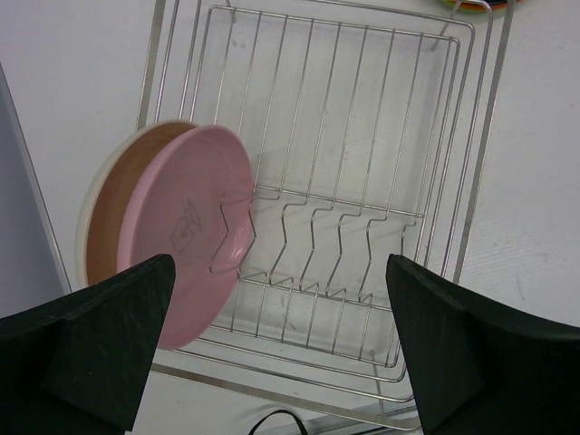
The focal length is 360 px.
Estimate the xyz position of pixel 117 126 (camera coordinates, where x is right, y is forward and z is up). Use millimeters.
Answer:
(-213, 427, 117)

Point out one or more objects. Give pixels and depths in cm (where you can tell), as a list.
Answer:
- cable [285,411]
- cream plate [100,217]: 23.2 cm

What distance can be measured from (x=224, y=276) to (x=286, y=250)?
7.8cm

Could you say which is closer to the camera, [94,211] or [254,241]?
[94,211]

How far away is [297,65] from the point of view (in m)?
0.406

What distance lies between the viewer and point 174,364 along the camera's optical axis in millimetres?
431

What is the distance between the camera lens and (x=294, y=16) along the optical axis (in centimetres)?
40.3

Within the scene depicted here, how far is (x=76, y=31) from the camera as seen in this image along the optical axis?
428mm

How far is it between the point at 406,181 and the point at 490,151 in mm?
98

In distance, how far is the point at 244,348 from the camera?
0.423 meters

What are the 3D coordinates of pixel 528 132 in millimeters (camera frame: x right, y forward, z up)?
(262, 387, 99)

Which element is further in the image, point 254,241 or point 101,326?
point 254,241

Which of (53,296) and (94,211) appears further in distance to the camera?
(53,296)

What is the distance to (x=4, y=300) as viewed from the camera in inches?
15.75

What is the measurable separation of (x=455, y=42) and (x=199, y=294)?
0.387 metres

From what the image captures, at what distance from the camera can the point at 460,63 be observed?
0.391m

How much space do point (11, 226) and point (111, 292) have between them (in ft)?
1.441

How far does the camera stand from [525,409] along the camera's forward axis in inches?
2.56
